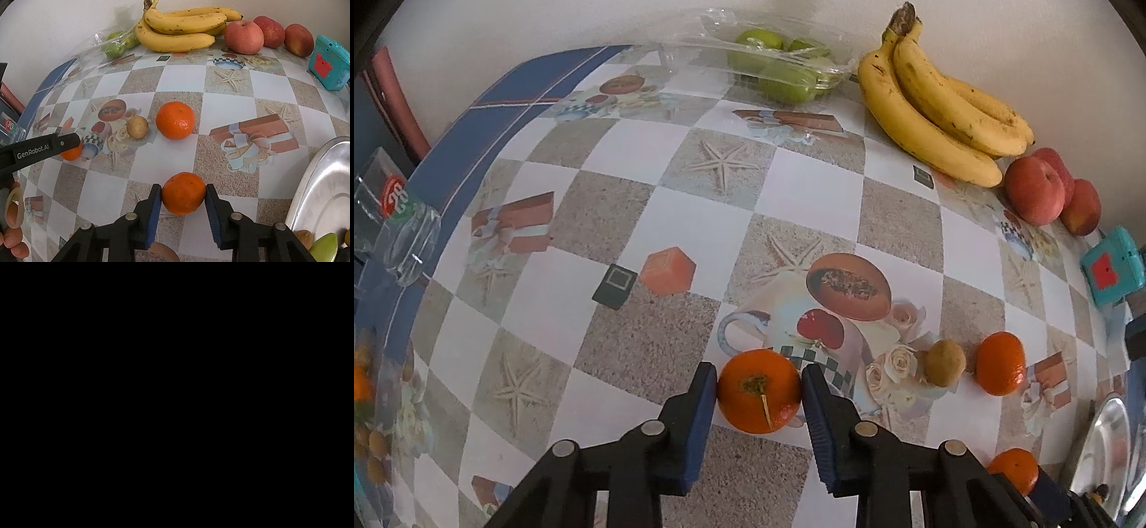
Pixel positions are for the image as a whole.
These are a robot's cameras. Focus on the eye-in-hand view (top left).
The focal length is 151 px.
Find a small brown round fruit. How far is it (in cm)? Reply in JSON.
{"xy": [137, 127], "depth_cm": 15.5}
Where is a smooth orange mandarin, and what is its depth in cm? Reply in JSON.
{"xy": [183, 193], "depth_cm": 10.5}
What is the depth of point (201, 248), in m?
0.113
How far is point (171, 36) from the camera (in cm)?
21.8
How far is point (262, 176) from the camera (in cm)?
13.1
